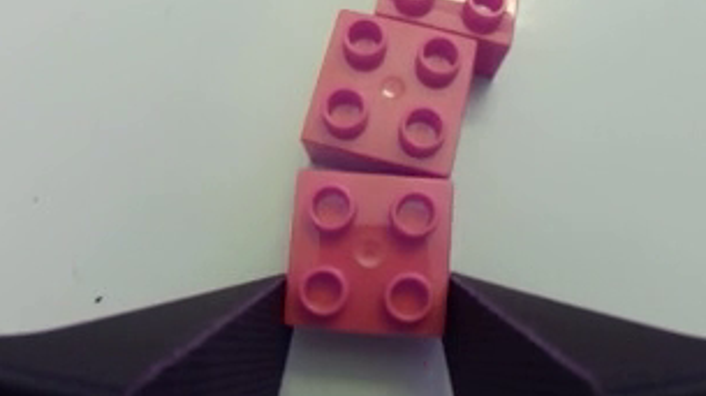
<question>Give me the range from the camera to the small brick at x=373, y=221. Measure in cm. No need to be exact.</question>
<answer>10 cm.</answer>
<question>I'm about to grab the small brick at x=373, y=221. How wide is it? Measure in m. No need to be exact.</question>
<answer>0.03 m.</answer>
